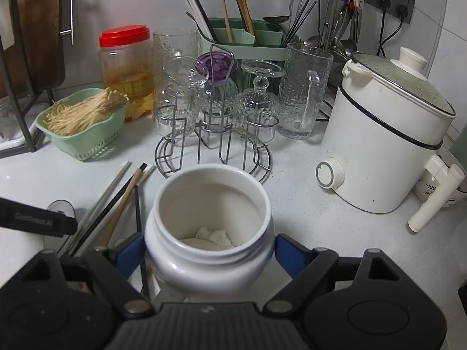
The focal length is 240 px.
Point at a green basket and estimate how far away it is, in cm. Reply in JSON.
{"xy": [86, 143], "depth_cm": 31.0}
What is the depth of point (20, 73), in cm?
31.9
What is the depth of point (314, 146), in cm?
39.5
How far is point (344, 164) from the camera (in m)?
0.28
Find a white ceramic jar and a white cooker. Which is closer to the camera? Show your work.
White ceramic jar: pixel (213, 196), depth: about 15.7 cm
White cooker: pixel (389, 123), depth: about 20.3 cm
Comparison: 15.7 < 20.3
Answer: white ceramic jar
